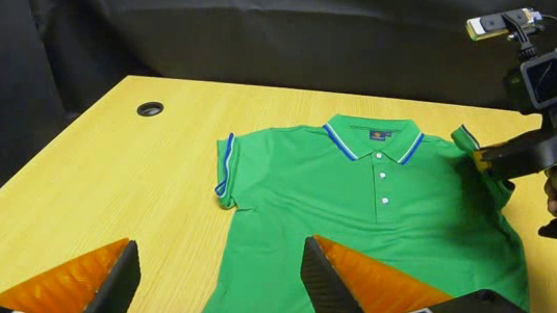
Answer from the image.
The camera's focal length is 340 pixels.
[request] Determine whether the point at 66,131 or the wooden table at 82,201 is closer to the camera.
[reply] The wooden table at 82,201.
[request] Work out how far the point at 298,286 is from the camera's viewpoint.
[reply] 13.2 inches.
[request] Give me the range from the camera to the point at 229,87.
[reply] 27.7 inches.
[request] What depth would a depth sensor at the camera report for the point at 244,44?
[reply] 26.0 inches.
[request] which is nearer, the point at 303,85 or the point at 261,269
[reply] The point at 261,269.
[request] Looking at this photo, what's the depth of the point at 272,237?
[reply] 15.4 inches.
